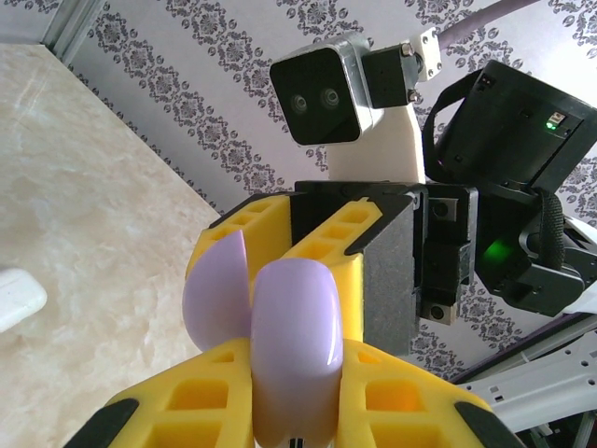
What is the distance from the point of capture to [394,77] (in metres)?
0.150

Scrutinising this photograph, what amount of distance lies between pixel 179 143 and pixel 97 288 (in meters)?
0.379

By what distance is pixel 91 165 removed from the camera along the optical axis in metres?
0.493

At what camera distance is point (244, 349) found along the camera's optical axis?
8.1 centimetres

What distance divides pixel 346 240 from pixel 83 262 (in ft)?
1.188

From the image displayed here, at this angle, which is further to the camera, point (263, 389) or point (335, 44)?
point (335, 44)

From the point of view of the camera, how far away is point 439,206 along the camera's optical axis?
6.14 inches

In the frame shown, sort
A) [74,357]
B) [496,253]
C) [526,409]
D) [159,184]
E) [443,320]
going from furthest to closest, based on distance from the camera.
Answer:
[159,184]
[526,409]
[74,357]
[496,253]
[443,320]

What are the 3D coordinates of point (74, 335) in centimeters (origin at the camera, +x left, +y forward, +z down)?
(19.9, 33.2, 9.9)

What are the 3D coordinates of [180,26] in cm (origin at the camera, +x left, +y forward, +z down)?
(18.7, 60.9, -33.6)

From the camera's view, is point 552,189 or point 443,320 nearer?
point 443,320

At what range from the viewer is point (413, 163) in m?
0.172

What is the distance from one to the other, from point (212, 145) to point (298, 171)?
0.166 metres

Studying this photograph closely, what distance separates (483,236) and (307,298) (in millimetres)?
201

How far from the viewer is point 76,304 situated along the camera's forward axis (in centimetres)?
35.2

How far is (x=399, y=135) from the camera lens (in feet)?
0.551

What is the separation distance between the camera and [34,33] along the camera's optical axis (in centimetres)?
59.4

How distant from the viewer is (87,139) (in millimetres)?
519

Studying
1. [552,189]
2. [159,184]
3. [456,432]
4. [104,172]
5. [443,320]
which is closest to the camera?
[456,432]

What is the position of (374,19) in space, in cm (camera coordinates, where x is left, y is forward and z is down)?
(-12.6, 55.7, -31.8)

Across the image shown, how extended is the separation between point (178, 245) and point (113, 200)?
10.4 cm

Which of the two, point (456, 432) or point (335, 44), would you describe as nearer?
point (456, 432)

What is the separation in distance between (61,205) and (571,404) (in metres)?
0.581
